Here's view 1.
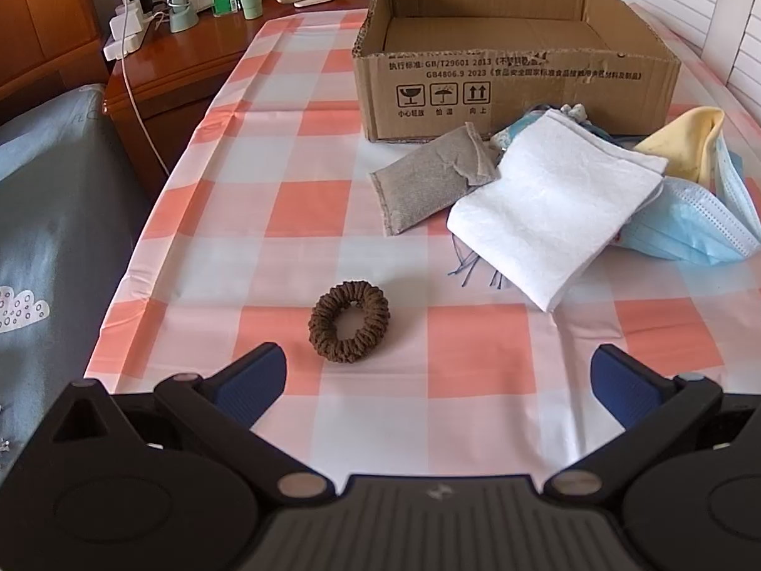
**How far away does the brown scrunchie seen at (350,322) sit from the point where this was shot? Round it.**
26 cm

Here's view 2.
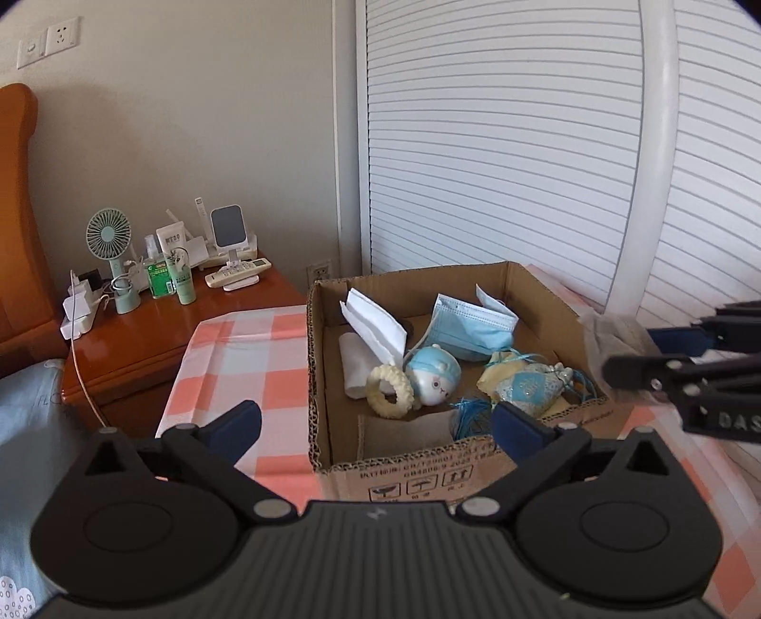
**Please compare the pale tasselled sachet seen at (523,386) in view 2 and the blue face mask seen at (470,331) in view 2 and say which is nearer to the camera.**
the pale tasselled sachet

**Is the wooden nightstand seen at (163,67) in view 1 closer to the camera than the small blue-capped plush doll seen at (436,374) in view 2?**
no

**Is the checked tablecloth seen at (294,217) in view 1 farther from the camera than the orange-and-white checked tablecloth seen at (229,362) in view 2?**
no

